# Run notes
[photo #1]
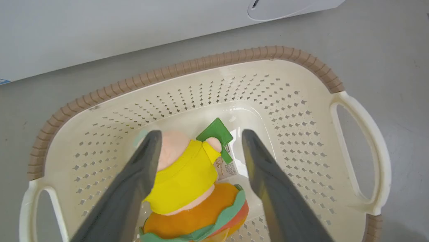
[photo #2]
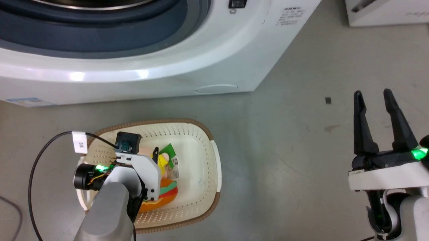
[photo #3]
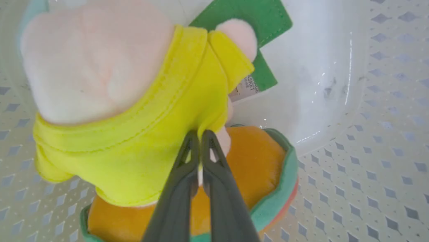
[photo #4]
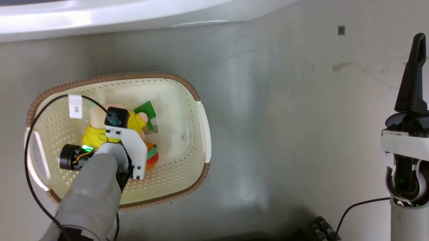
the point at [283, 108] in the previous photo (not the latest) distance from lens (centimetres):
18.5
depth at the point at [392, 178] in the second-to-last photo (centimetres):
13.8
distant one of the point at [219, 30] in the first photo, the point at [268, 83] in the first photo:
point at [219, 30] in the first photo
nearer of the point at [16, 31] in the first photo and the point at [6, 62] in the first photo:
point at [16, 31] in the first photo
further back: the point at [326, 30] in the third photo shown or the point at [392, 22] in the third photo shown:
point at [326, 30] in the third photo shown
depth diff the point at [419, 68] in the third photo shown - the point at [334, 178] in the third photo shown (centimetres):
-4.0
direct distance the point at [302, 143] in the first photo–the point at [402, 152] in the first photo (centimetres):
23.2
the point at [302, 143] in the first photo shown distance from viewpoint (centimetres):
27.5
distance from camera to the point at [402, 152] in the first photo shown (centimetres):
35.8
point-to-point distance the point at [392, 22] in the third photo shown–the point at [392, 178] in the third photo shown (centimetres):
10.3
